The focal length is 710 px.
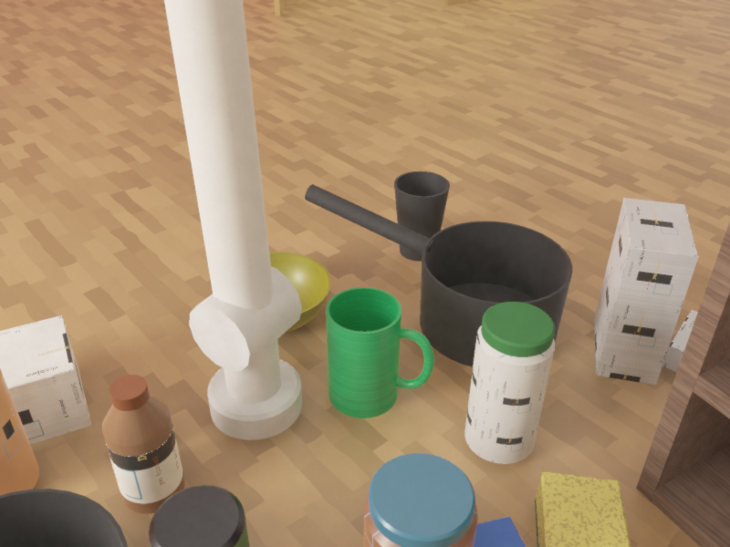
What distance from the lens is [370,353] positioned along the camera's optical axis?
689 mm

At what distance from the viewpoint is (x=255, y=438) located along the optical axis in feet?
2.322

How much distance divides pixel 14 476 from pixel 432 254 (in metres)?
0.500

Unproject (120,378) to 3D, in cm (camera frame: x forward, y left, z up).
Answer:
(59.9, 20.5, -8.9)

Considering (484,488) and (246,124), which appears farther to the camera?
(484,488)

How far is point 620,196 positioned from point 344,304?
603 mm

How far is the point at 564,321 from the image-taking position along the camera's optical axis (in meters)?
0.873

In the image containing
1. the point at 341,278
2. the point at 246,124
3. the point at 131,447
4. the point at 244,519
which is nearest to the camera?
the point at 244,519

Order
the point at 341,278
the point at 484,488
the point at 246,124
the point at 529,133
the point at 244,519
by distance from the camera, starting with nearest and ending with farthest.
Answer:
1. the point at 244,519
2. the point at 246,124
3. the point at 484,488
4. the point at 341,278
5. the point at 529,133

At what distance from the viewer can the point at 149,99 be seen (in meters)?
1.450

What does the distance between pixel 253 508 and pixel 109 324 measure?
33.5 centimetres

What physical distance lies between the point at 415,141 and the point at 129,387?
83.0cm

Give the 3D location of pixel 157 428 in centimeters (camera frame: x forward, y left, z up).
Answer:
(60.0, 17.5, -13.0)

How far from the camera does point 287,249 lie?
100.0cm

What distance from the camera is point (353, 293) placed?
733 millimetres

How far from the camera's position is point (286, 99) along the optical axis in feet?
4.775

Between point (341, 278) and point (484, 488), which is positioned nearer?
point (484, 488)

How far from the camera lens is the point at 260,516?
2.104 feet

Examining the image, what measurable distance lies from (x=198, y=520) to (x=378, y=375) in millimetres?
258

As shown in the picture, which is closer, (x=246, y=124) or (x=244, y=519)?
(x=244, y=519)

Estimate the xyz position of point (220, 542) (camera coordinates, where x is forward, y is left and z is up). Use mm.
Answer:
(481, 98, -182)

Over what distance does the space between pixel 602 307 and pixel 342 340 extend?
324mm

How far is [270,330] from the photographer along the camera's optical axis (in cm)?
65.6
